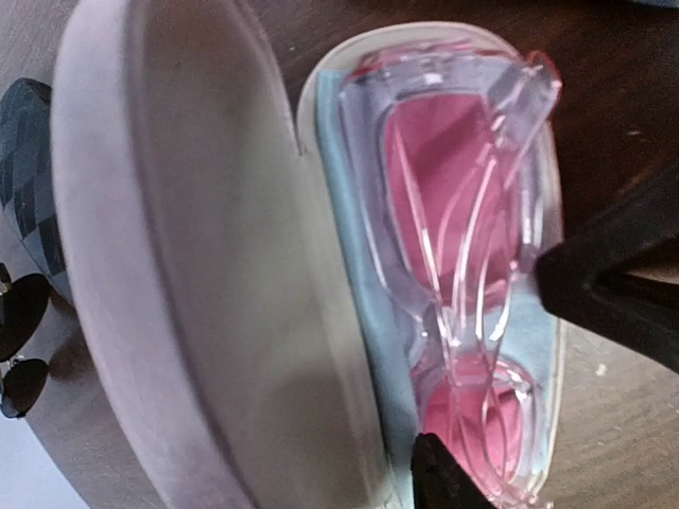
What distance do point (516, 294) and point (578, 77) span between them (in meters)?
0.07

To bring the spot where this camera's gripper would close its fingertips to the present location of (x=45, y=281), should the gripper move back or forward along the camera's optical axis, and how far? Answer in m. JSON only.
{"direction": "forward", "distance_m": 0.072}

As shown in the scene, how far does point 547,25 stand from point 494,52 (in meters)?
0.02

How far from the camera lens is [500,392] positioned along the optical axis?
3.76 inches

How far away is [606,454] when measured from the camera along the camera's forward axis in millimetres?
101

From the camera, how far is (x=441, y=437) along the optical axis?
9.8cm

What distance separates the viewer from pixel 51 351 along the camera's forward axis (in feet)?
0.64

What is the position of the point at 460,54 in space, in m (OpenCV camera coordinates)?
(0.030, -0.057, 0.082)

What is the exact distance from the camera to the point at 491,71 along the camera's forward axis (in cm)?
8.1

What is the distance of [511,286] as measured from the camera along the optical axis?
0.297 feet

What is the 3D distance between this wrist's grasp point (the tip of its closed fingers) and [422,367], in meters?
0.03

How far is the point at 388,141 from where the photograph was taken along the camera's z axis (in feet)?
0.29

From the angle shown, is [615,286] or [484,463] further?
[484,463]

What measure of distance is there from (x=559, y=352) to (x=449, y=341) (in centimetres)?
3.9

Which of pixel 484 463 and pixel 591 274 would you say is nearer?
pixel 591 274

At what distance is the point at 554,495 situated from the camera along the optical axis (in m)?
0.11

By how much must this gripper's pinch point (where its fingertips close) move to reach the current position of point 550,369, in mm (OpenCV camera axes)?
(62, -21, 3)

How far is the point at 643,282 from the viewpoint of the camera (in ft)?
0.23

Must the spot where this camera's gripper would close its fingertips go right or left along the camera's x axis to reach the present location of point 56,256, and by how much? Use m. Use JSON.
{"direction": "left", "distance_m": 0.108}

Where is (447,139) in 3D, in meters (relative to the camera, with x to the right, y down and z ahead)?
(0.025, -0.032, 0.086)

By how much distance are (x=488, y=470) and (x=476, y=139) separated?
0.10 metres

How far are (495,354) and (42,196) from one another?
0.17 m

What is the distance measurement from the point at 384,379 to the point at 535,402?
5.1cm

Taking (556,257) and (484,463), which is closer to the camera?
(556,257)

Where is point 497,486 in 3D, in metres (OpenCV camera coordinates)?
(0.052, 0.078, 0.102)
